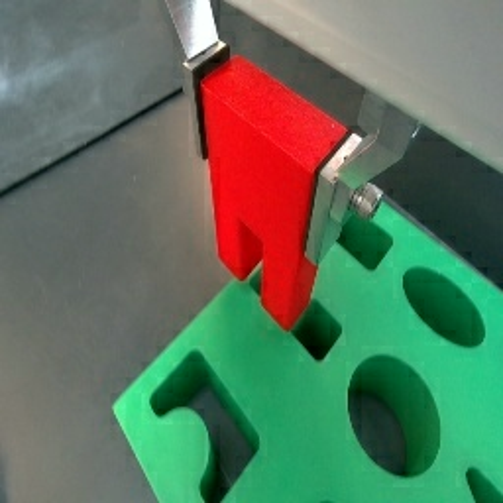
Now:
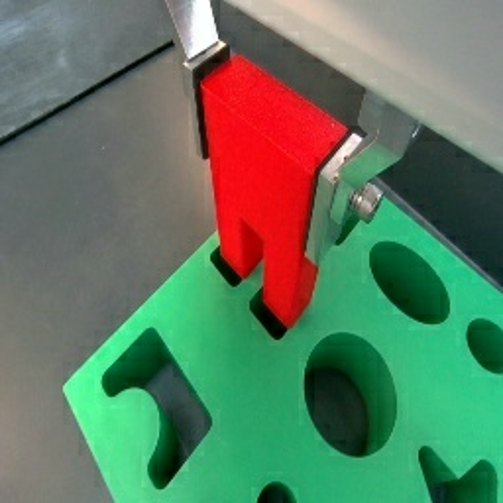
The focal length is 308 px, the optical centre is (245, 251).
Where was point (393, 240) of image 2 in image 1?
[424, 266]
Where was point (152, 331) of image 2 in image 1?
[196, 352]
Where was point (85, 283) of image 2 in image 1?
[120, 307]
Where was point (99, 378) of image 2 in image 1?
[146, 396]
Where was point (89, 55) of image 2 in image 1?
[120, 93]
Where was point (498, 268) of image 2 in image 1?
out of view
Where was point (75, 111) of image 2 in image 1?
[106, 143]
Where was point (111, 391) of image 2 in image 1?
[157, 409]
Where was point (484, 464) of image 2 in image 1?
out of view
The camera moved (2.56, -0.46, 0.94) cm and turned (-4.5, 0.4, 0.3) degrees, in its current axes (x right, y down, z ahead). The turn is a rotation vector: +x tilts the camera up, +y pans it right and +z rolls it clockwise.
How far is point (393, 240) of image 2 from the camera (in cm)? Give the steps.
Match in image 1: (424, 266)
Lens distortion: small
With the camera's turn undone = (424, 266) rotated by (4.5, -0.4, -0.3) degrees = (421, 241)
Parallax in x = 421 - 393 = 28 px
Pixels from centre = 421 - 245 = 176 px
Depth = (focal length * move right - pixels from centre * move ahead) / parallax = (308 * 2.56 - 176 * 0.94) / 28 = (788.48 - 165.44) / 28 = 623.04 / 28 = 22.3 cm
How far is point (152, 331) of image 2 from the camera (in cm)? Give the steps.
Match in image 1: (196, 352)
Lens distortion: small, but non-square pixels can throw off triangulation
Depth by eye: about 19.7 cm
